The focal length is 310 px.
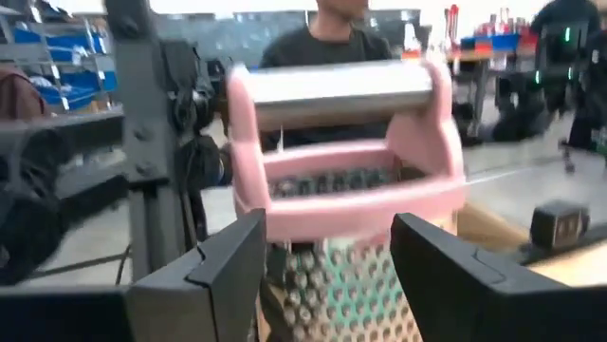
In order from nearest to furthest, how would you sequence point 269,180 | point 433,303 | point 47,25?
point 433,303, point 269,180, point 47,25

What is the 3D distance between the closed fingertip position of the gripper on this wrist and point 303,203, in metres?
0.03

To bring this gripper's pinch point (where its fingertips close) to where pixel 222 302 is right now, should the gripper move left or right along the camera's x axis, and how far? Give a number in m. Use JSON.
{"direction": "left", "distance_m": 0.027}

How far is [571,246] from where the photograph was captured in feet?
1.26

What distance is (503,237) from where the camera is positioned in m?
0.41

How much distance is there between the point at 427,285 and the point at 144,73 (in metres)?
0.17

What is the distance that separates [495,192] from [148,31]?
2.71 metres

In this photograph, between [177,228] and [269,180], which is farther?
[269,180]

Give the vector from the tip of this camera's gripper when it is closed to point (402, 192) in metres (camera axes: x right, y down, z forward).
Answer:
(0.033, -0.008, 0.024)

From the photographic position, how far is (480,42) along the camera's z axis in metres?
3.59

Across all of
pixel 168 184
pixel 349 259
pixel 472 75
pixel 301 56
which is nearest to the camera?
pixel 349 259

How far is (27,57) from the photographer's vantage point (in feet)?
8.58

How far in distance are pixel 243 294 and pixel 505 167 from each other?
3340mm

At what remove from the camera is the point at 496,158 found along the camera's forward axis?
3062 mm

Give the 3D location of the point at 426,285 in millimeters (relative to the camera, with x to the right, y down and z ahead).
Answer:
(33, 31, 81)

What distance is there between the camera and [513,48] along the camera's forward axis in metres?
3.60

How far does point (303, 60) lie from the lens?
2.203ft

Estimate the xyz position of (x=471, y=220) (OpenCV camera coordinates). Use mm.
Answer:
(247, 76, 446)

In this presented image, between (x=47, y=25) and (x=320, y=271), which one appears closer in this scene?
(x=320, y=271)

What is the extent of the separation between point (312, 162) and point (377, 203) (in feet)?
0.25

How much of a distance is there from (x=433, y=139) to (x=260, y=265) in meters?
0.11

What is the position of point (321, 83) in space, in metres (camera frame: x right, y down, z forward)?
(0.009, -0.040, 0.143)

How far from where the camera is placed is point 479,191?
7.890ft

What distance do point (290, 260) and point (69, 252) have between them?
2.51m

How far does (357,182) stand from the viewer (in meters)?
0.20

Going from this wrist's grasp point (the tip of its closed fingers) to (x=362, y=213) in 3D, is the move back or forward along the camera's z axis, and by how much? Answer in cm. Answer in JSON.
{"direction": "forward", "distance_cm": 2.0}

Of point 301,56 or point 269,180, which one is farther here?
point 301,56
